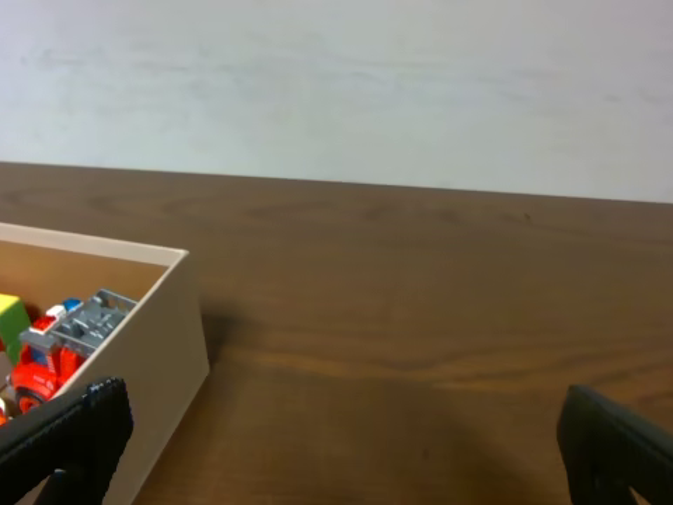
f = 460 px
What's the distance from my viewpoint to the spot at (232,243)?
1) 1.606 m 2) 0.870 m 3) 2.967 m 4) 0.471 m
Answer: 4
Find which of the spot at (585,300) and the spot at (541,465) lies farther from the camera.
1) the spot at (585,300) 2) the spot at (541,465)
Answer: 1
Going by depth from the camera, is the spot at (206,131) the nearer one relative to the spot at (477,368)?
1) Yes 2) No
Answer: 2
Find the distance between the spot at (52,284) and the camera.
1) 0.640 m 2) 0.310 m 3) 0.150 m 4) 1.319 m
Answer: 2
